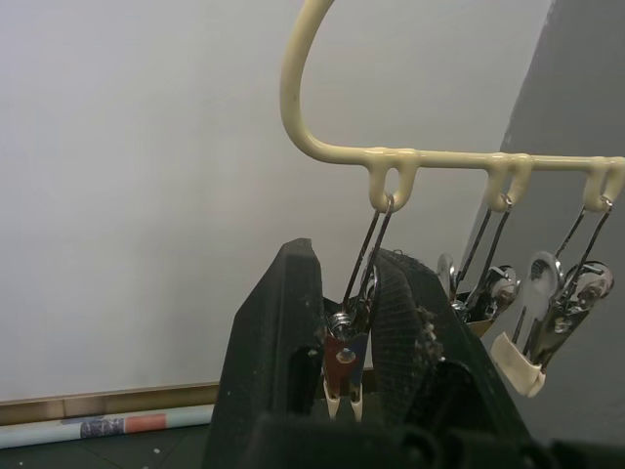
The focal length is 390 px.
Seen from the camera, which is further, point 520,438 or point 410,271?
point 410,271

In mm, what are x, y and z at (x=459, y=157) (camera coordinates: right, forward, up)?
(43, 109, 22)

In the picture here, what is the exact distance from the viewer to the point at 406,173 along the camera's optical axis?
8.7 centimetres

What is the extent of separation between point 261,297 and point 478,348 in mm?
42

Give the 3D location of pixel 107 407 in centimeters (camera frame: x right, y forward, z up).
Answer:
(-48.1, 90.3, -41.3)

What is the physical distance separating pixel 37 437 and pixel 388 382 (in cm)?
110.7

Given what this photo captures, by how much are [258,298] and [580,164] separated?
120 millimetres

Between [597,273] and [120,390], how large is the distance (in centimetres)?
100.9

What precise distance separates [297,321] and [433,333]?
0.02 metres

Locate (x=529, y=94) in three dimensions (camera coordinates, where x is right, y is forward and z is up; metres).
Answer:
(0.472, 0.807, 0.301)

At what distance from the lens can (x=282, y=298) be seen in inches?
2.85

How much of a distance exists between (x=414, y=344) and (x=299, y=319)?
2.2 centimetres

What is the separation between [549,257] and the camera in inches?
5.28

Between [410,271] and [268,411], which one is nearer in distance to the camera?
[268,411]

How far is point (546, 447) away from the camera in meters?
0.05

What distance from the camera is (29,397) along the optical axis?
0.84m

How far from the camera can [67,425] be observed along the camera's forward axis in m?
0.88

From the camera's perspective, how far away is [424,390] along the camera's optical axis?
6.6cm

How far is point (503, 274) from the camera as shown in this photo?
10.7cm

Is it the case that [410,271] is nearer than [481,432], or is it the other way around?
[481,432]

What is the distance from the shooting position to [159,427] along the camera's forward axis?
0.93m
